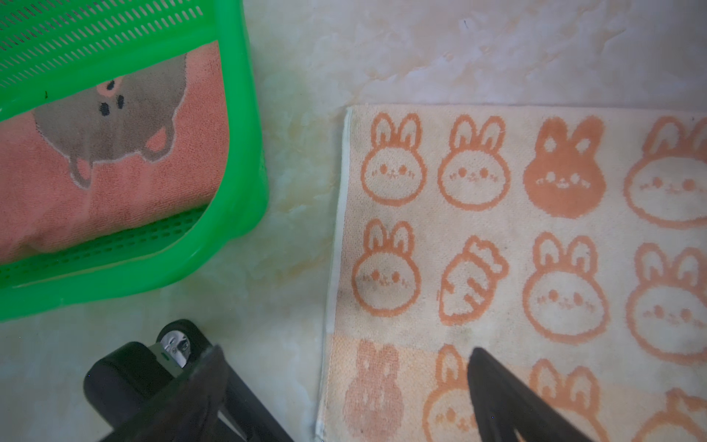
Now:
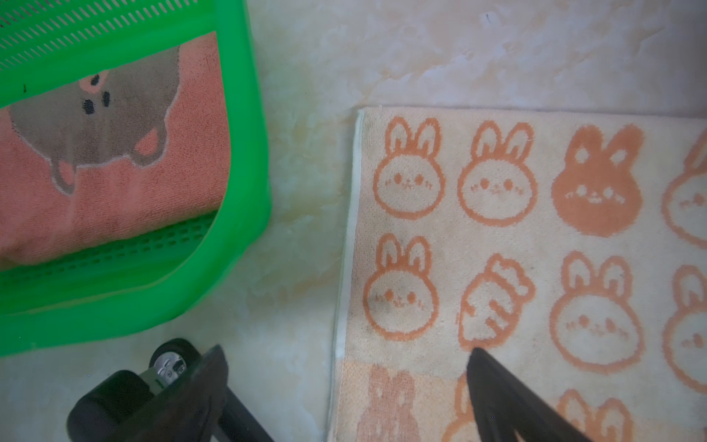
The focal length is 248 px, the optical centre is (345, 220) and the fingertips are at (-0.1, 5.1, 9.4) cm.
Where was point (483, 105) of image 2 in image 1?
[461, 102]
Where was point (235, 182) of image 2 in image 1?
[230, 171]
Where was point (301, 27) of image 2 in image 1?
[296, 35]
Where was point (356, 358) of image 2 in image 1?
[345, 333]
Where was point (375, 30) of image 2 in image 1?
[363, 36]
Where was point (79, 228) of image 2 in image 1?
[94, 217]
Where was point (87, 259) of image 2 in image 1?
[100, 247]
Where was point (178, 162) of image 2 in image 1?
[184, 156]
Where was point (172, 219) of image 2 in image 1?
[178, 208]
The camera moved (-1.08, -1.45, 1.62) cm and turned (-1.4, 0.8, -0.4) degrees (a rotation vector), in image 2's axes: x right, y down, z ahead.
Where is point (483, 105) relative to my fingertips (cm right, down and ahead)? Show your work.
Match in image 1: (461, 102)
Lens distortion: small
Without the rotation = (461, 102) rotated by (1.4, -0.8, 0.4) degrees = (459, 96)
Disparity in x = 459 − 483 = -24 px
Pixels from centre = 459 − 345 = 114 px
Depth = (focal length × move right − pixels from centre × move ahead) / disparity = (248 × (-1.08) − 114 × 1.62) / (-24) = (-267.84 − 184.68) / (-24) = -452.52 / (-24) = 18.9 cm
Right of the camera ≈ 10.6 cm
Down from the camera ≈ -8.2 cm
Offset = (right, down, depth) − fingertips = (10.6, -8.2, 18.9) − (-0.1, 5.1, 9.4) = (10.7, -13.3, 9.5) cm
Between the fingers? no
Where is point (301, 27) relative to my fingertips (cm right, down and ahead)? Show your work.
Match in image 1: (296, 35)
Lens distortion: small
Without the rotation = (296, 35) rotated by (1.4, -0.8, 0.4) degrees = (293, 24)
Disparity in x = 293 − 301 = -8 px, too small to triangulate
Estimated depth ≈ 21.3 cm
Right of the camera ≈ -3.7 cm
Down from the camera ≈ -15.6 cm
Offset = (right, down, depth) − fingertips = (-3.7, -15.6, 21.3) − (-0.1, 5.1, 9.4) = (-3.6, -20.7, 11.9) cm
Between the fingers? no
